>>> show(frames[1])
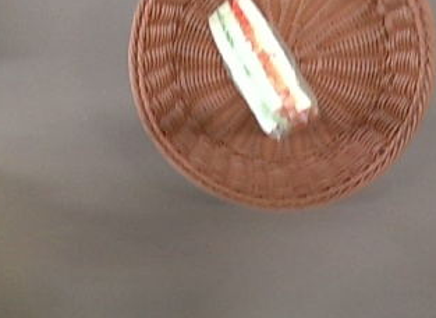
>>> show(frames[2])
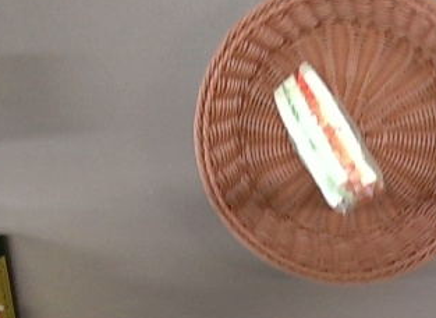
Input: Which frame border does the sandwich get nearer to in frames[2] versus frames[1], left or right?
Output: Right
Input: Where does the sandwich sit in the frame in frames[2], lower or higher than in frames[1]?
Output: Lower
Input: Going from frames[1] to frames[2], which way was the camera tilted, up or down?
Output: Up
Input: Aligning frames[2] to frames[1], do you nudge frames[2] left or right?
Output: Left
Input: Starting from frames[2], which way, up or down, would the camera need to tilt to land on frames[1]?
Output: Down
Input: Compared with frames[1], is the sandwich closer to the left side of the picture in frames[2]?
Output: No
